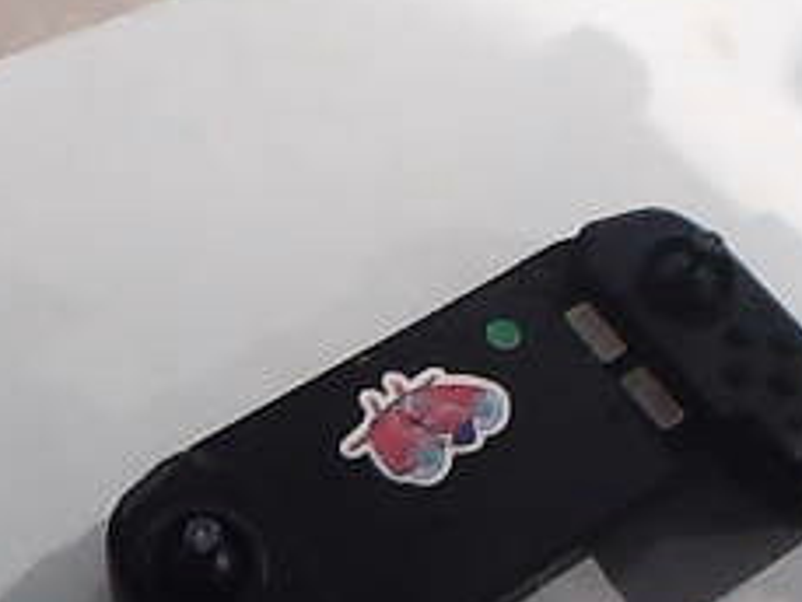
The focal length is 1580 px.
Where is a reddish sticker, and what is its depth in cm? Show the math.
Position in the image: (439, 414)
Edge pixels: (358, 398), (482, 446)
Size in the image = √((482 - 358)² + (446 - 398)²) = 133 px
Actual size ≈ 3.8 cm
Distance from the camera = focal length × actual size / size in the image = 1580 × 3.8 / 133 = 45.1 cm
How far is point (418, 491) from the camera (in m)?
0.443
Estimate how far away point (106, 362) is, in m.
0.485
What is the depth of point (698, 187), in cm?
54.6
